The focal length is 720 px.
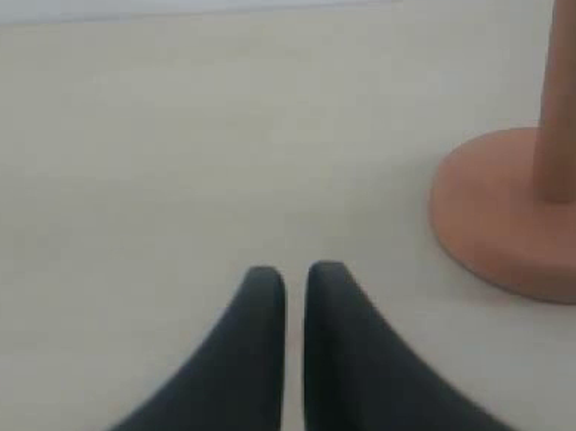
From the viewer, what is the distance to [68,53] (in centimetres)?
61.5

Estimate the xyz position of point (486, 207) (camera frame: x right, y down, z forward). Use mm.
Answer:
(103, -4, 377)

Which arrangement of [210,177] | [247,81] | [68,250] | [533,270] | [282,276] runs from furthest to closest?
[247,81] → [210,177] → [68,250] → [533,270] → [282,276]

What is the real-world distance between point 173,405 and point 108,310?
12.06 inches

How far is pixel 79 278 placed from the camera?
391 millimetres

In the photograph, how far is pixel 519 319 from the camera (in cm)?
34.4

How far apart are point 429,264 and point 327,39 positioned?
11.21 inches

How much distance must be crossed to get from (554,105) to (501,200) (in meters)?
0.06

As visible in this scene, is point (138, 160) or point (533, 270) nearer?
point (533, 270)

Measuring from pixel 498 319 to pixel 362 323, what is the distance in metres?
0.27

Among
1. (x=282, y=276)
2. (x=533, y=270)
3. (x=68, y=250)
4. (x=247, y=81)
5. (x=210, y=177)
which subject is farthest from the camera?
(x=247, y=81)

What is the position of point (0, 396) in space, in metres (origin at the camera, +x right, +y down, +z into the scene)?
(-0.127, 0.080, 0.334)

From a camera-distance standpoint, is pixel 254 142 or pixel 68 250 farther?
pixel 254 142

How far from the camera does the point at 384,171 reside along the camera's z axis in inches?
17.47

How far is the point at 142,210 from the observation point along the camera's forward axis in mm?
432

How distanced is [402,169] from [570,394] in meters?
0.18

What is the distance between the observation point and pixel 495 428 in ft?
0.24

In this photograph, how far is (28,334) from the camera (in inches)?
14.28

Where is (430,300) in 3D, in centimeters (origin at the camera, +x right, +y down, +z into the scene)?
(6.9, 4.1, 35.8)

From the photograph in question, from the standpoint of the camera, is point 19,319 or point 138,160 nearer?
point 19,319

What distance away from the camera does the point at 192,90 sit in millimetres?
547

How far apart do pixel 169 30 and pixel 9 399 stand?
1.296ft

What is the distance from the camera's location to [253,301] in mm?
104
